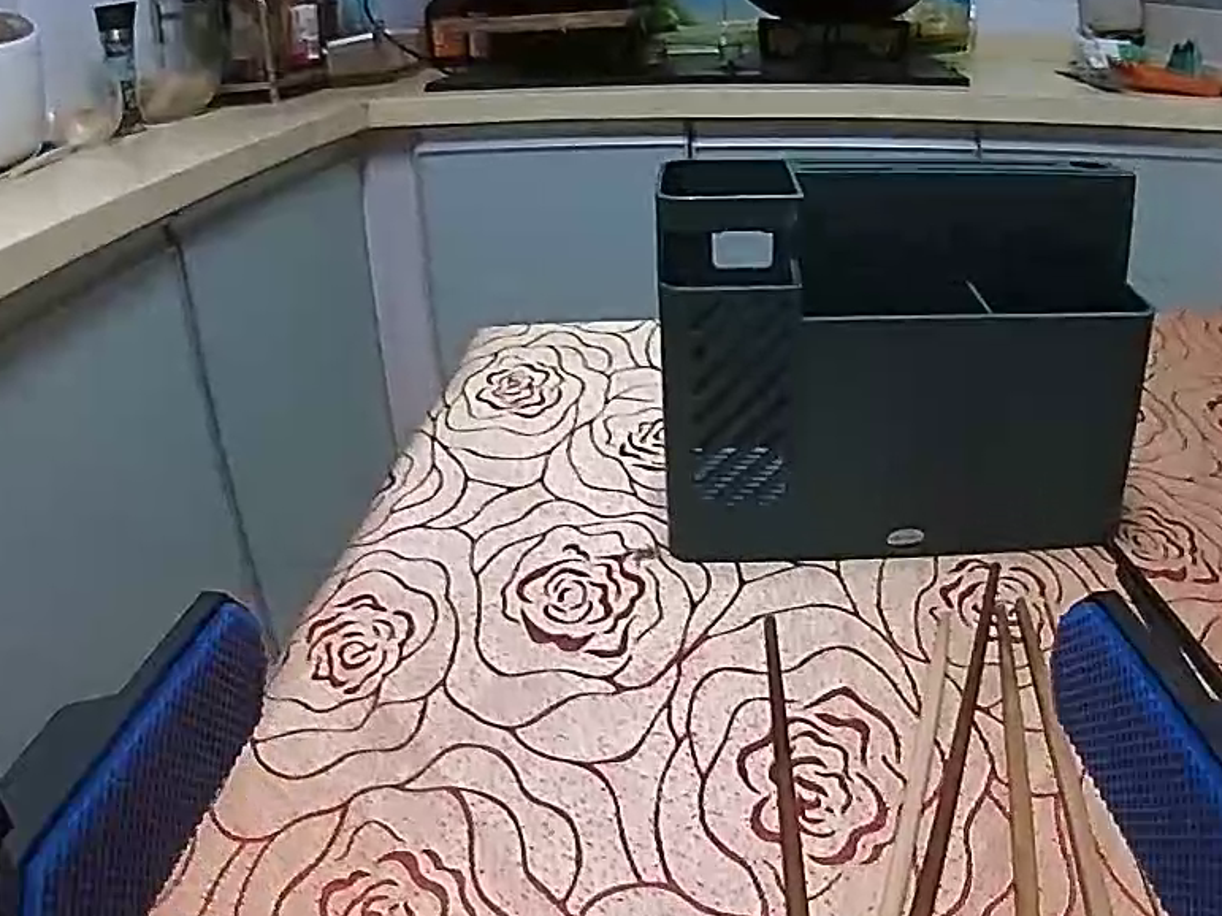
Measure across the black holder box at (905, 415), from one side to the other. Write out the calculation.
Actual span ≈ 16.9 cm
Opposite edges: (905, 168), (905, 555)
Span in pixels = 555 − 168 = 387 px
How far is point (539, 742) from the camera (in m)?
0.320
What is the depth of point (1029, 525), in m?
0.409
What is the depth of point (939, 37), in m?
1.626
